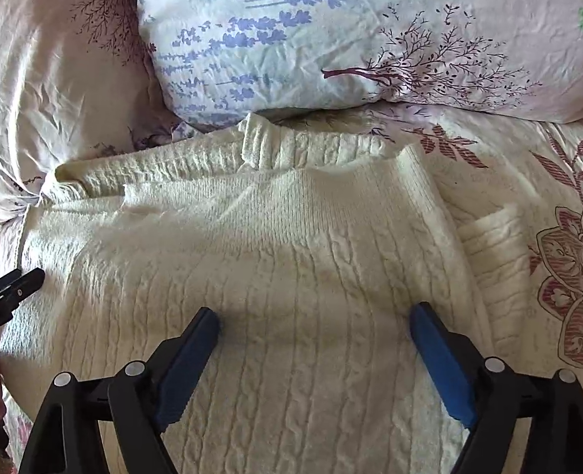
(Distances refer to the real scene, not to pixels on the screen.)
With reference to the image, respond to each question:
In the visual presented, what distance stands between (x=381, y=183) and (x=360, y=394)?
0.105 meters

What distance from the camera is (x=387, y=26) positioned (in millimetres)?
109

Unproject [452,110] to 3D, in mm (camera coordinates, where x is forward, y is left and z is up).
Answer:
(165, -115, 92)

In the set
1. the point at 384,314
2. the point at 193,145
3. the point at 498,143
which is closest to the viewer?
the point at 384,314

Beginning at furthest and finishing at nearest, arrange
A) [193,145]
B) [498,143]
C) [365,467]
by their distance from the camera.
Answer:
[193,145], [498,143], [365,467]

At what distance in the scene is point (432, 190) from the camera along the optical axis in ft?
0.435

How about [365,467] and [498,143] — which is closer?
[365,467]

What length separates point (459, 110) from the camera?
16.4cm

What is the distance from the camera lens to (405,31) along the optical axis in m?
0.108

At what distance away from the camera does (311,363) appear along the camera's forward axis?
0.336 feet

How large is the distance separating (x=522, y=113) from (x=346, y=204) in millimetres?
159

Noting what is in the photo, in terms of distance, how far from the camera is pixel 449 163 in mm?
151

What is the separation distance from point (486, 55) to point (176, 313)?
8.38 inches

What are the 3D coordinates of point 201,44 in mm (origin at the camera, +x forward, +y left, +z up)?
(143, 59, 121)

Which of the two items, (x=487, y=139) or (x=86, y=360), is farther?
(x=487, y=139)

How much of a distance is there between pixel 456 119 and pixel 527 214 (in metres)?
0.083

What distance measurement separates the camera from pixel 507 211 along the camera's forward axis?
10.8 cm

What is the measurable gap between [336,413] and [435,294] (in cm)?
6.2

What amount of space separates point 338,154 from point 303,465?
165 millimetres

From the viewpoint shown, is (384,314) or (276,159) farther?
(276,159)

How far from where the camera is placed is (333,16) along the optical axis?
11.1cm

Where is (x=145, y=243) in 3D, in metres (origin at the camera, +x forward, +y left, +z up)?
(0.158, 0.091, -0.004)

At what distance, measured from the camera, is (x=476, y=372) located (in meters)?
0.062
